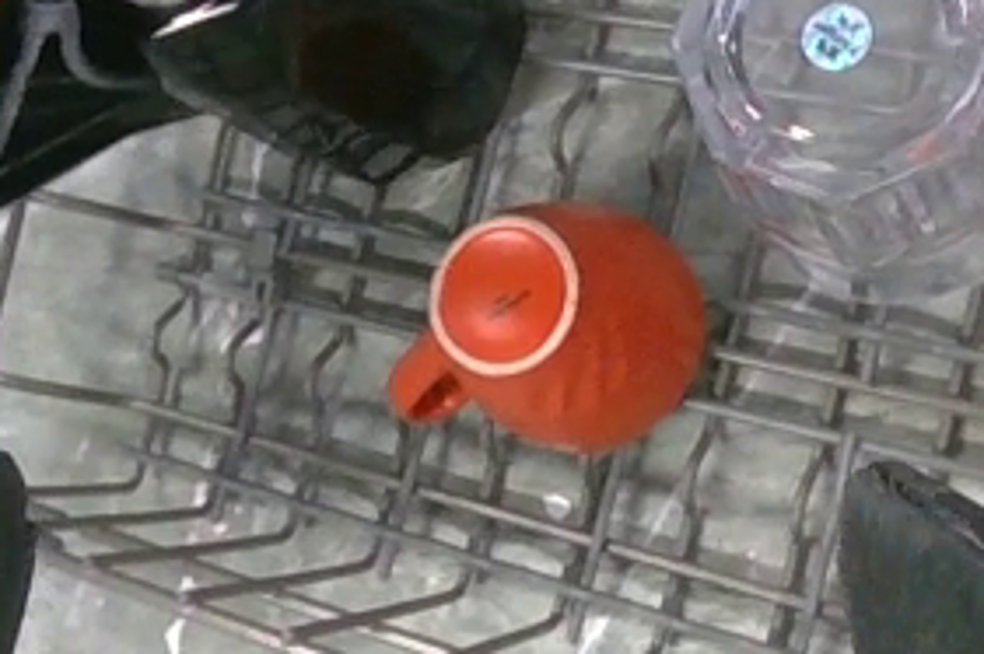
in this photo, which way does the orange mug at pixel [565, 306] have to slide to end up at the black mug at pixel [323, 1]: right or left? left
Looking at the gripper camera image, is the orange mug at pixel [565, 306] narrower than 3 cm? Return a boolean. false
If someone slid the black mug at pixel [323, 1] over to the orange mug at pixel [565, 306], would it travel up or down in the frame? down
